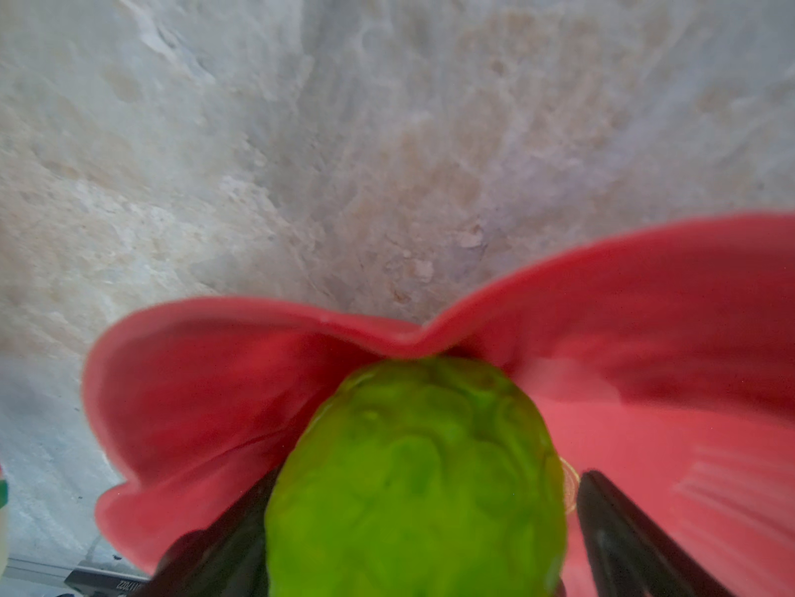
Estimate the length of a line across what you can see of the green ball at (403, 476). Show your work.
Real span ≈ 6.0 cm
Opposite edges: (278, 476), (564, 476)
Span in pixels = 564 − 278 = 286 px
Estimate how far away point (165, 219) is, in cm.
10.2
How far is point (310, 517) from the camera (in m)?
0.060
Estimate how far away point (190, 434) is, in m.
0.084
